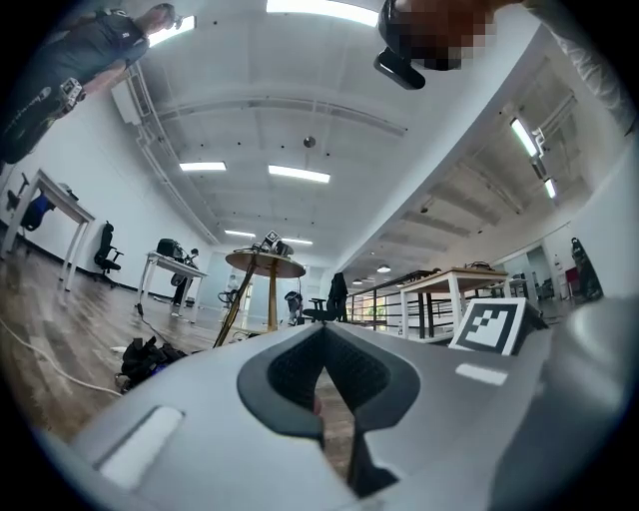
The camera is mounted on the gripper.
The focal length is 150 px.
Question: Report the depth value at the spot at pixel (423, 193). Give it in m.
Answer: 5.5

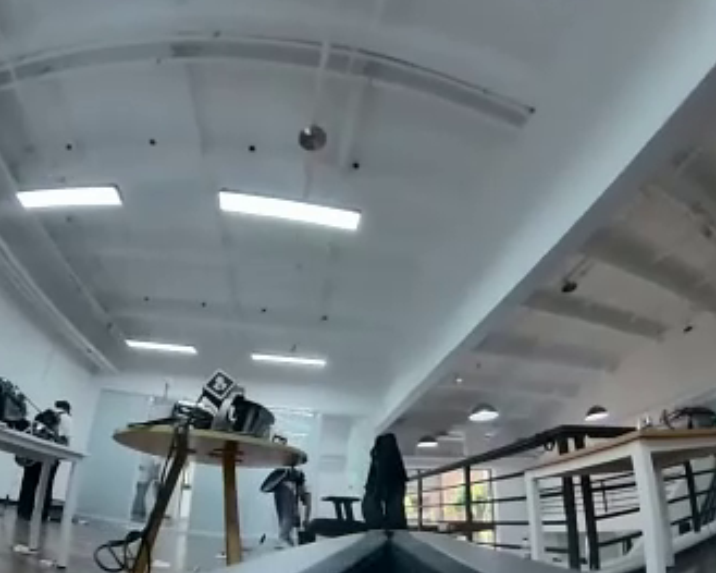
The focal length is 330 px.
Question: Report the depth value at the spot at pixel (327, 332). Give it in m.
Answer: 17.1

